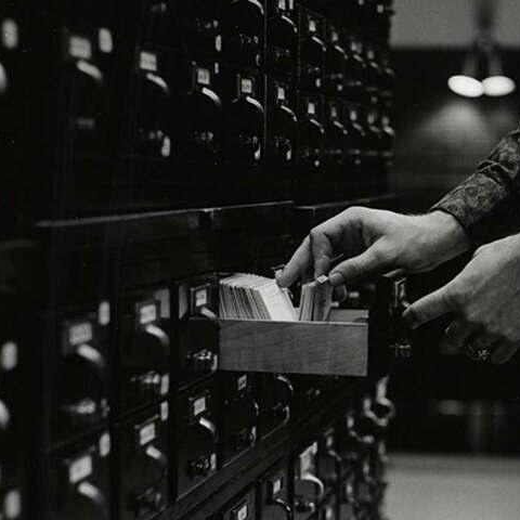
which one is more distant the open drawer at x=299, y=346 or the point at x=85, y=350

the open drawer at x=299, y=346

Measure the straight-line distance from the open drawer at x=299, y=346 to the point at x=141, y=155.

27.7cm

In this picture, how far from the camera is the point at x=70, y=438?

152.5cm

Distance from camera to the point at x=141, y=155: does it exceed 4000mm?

no

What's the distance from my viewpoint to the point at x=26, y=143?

146.3cm

